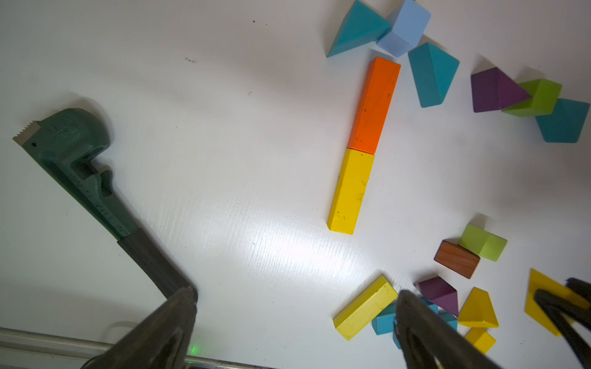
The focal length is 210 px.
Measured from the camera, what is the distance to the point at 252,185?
0.232 meters

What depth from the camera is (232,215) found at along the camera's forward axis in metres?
0.235

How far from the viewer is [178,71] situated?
0.201 metres

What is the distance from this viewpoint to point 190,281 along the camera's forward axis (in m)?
0.244

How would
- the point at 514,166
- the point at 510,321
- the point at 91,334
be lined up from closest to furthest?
1. the point at 91,334
2. the point at 514,166
3. the point at 510,321

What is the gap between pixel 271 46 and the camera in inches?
8.15

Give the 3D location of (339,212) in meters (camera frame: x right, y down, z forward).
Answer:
(0.051, 0.031, 0.235)

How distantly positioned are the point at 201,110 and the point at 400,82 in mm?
217

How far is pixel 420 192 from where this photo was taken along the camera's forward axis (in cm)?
25.9

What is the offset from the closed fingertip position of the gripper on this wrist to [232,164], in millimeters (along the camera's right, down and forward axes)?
(-68, -70, 129)

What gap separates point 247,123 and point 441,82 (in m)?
0.200

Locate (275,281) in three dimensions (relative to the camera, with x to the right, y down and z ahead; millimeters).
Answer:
(-25, 114, 258)

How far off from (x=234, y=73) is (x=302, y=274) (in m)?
0.229

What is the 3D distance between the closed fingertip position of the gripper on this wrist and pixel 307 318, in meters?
0.215

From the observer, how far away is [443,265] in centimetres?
28.5

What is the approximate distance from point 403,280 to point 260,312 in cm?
19.5

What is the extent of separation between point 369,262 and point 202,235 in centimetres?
21.0

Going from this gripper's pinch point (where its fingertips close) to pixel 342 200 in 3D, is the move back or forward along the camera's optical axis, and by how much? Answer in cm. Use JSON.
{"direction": "forward", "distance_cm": 13.8}

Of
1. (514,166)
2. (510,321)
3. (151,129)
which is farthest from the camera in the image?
(510,321)

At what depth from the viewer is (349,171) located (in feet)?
0.747

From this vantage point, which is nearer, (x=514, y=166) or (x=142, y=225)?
(x=142, y=225)

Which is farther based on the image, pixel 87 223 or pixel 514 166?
pixel 514 166

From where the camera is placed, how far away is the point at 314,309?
273 millimetres

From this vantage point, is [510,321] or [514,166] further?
[510,321]

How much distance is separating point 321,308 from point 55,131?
1.076ft

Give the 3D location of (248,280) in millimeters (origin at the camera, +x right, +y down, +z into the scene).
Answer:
(-57, 111, 253)

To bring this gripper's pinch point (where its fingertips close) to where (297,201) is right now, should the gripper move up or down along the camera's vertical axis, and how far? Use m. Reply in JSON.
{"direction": "up", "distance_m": 0.031}
